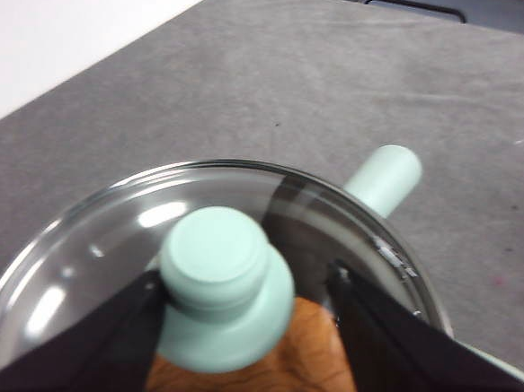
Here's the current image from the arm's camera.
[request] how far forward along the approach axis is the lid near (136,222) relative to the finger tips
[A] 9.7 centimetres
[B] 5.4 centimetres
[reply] [B] 5.4 centimetres
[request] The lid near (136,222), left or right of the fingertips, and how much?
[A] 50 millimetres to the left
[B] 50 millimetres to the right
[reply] [A] 50 millimetres to the left
